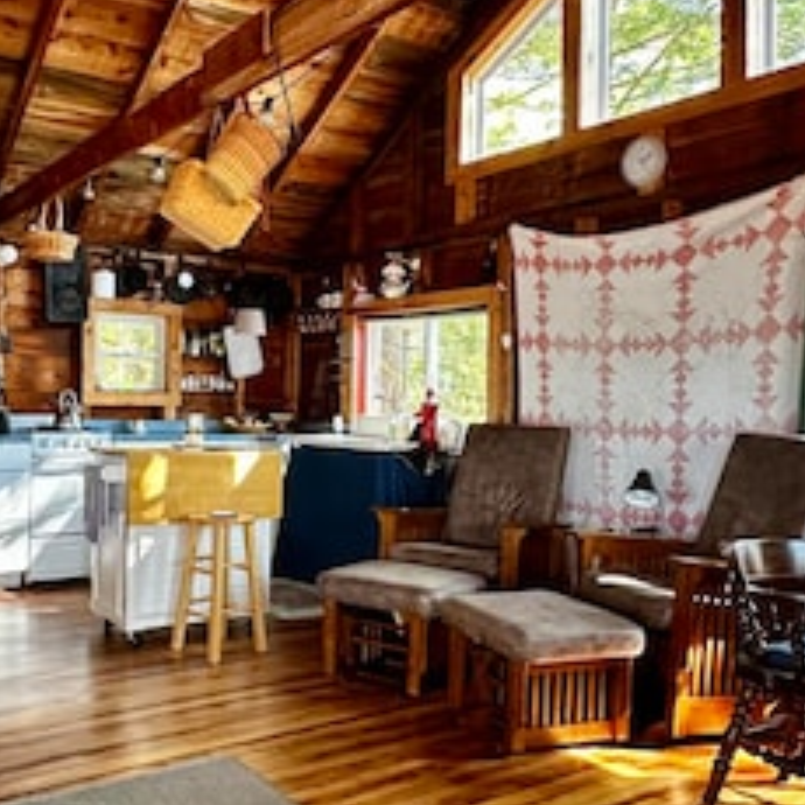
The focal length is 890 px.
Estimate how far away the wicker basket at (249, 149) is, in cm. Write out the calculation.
Edges: (267, 119), (225, 194)
Actual span: about 29.8 cm
Span in pixels = sqrt((267 - 225)^2 + (194 - 119)^2) = 86 px
Depth = focal length * actual span / span in pixels = 890 * 29.8 / 86 = 308.4 cm
